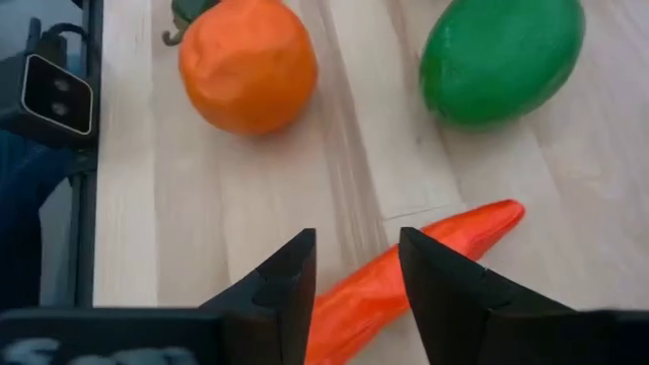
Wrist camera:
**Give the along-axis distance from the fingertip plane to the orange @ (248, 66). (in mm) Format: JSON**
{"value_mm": 72}

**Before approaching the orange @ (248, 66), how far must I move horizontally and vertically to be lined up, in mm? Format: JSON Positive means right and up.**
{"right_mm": -48, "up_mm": 54}

